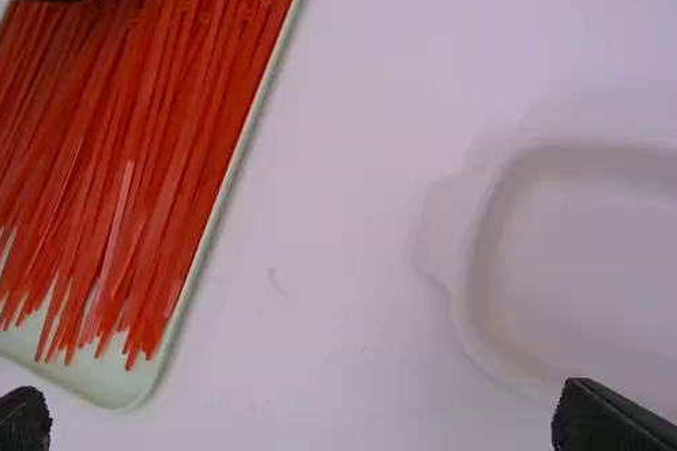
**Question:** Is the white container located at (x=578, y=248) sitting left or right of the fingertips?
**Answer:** Right for the white container located at (x=578, y=248).

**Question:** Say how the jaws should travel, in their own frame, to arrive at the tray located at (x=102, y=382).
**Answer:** Go 13.8 cm left, 19.0 cm down and 21.0 cm forward.

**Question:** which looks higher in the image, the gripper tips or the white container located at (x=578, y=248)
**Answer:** The white container located at (x=578, y=248) is higher in the image.

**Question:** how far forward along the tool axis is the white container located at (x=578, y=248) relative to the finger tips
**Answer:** Looks like 19.7 cm.

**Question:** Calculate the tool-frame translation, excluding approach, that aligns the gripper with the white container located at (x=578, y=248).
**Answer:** It's 15.8 cm right and 7.7 cm down.

